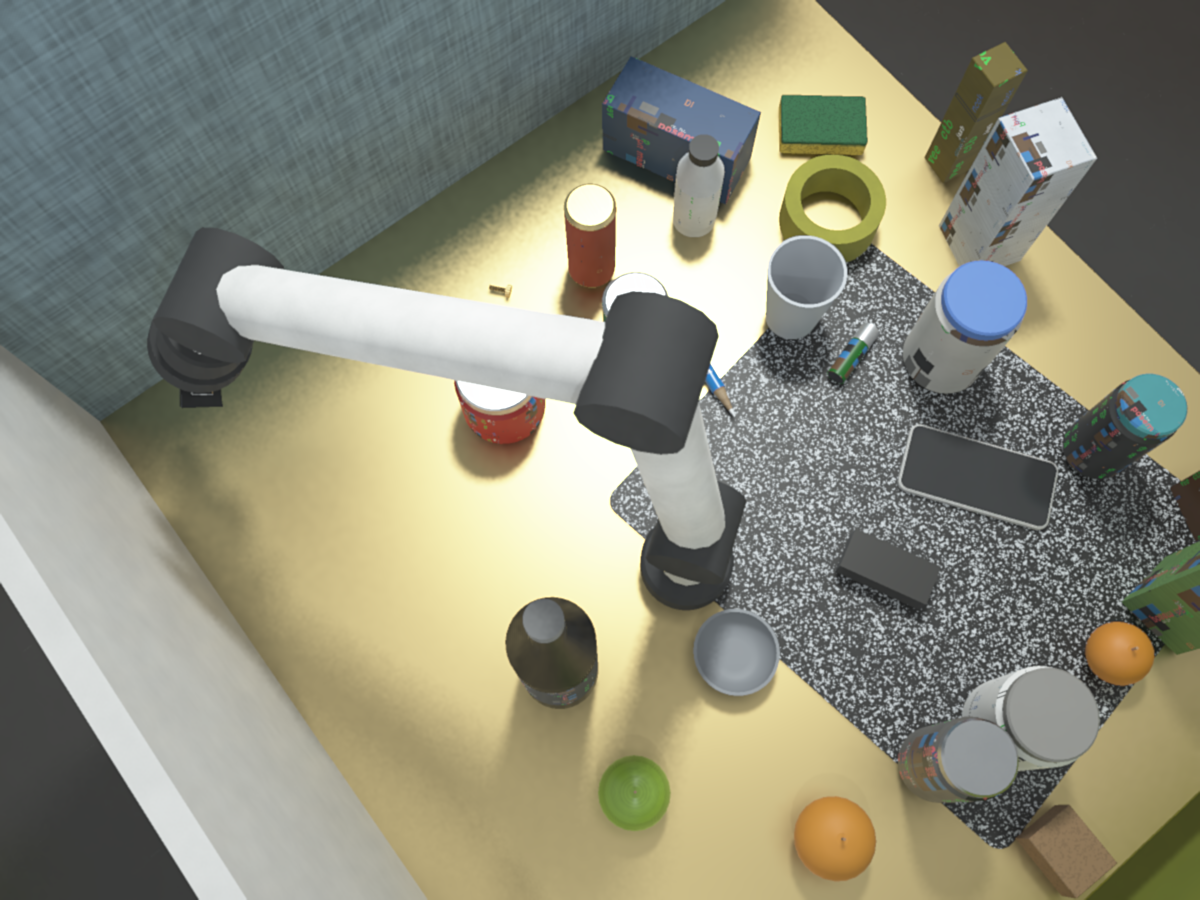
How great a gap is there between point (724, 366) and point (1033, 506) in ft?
1.138

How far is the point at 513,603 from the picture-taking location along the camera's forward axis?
1122 mm

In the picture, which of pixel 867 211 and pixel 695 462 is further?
pixel 867 211

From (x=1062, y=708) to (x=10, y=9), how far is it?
968 mm

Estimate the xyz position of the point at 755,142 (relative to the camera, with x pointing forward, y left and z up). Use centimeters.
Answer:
(128.5, -17.9, 35.4)

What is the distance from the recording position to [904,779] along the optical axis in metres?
1.053

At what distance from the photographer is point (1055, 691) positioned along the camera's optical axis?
967mm

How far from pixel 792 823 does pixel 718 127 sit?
0.710m

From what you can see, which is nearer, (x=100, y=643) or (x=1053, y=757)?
(x=100, y=643)

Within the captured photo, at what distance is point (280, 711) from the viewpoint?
1012 millimetres

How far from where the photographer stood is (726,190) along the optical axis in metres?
1.233

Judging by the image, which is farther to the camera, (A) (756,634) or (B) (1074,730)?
(A) (756,634)

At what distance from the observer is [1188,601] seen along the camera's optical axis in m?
1.016

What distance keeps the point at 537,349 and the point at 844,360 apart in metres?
0.571

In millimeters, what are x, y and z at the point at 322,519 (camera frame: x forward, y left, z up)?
(1150, 286, -72)

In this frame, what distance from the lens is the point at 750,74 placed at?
4.311 ft

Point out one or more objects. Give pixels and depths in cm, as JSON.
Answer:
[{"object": "phone", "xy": [978, 477], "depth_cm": 114.9}, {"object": "can", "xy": [590, 234], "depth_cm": 111.3}]

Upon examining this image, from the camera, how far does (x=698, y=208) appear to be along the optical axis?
1.189 m
